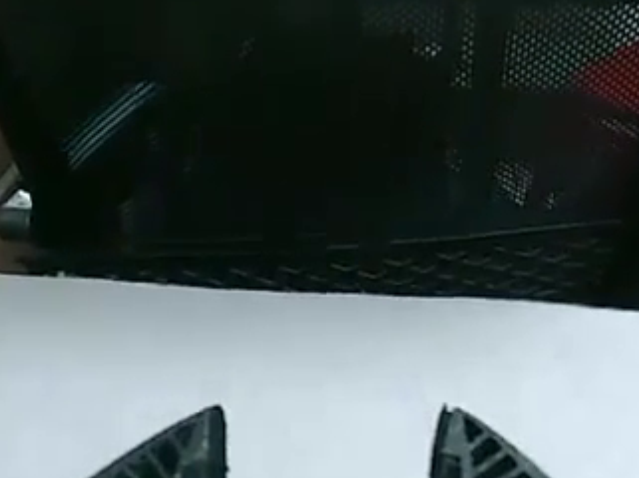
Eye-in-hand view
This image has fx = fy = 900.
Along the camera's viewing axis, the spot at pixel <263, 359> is 37.8 cm out.
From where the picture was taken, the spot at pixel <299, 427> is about 34.9 cm away.
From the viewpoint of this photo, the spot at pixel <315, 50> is 51.5 cm away.
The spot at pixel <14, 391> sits 36.7 cm from the camera.
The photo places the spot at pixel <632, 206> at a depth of 56.3 cm.
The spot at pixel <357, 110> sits 53.7 cm from the camera.
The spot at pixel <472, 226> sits 58.2 cm from the camera.
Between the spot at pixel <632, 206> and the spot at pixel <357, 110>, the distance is 17.9 cm.
